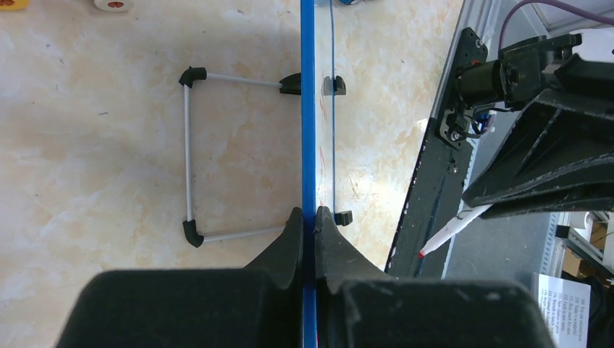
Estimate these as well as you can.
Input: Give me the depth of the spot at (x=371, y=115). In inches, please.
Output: 15.9 inches
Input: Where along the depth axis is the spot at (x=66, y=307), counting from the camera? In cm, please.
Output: 23.3 centimeters
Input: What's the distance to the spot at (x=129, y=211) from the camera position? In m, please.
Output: 0.255 meters
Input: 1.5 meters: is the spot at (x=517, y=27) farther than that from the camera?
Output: no
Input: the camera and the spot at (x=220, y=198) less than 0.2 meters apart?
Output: no
